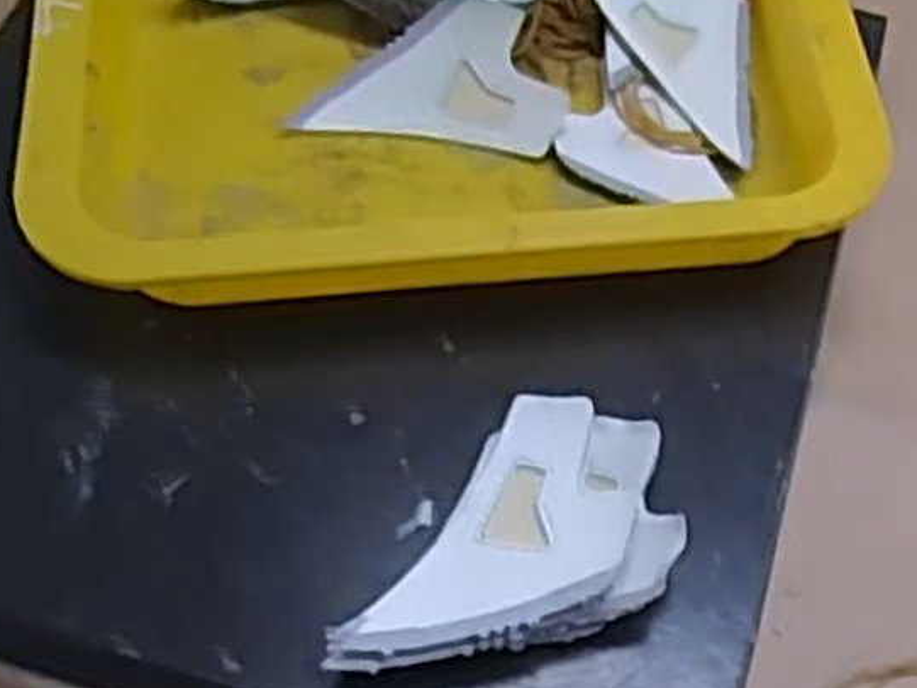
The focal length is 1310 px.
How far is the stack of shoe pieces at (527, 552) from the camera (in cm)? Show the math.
Edges: (580, 396), (357, 674)
Actual size ≈ 9.7 cm
Apparent size = √((580 - 357)² + (674 - 396)²) = 356 px
Distance from the camera = focal length × actual size / apparent size = 1310 × 9.7 / 356 = 35.7 cm
